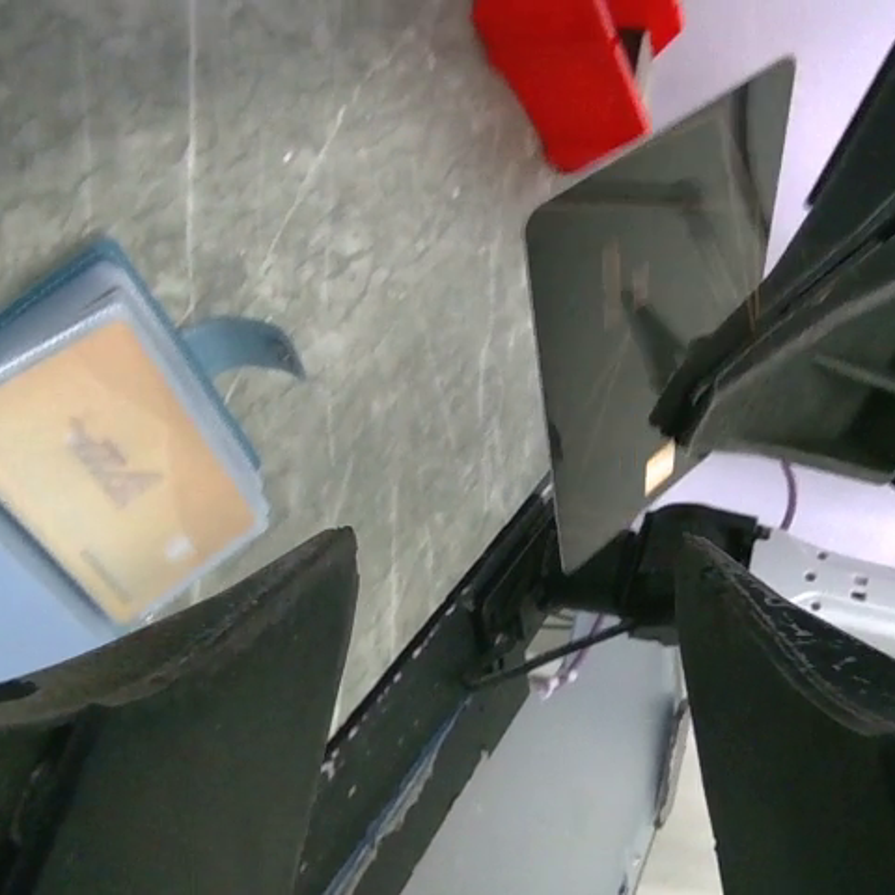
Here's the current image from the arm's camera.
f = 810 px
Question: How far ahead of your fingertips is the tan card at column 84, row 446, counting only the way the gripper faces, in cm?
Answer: 6.4 centimetres.

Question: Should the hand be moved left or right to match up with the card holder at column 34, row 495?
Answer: Left.

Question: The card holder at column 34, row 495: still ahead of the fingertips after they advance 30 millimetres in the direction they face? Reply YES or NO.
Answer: YES.

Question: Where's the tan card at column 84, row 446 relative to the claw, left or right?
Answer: Left.

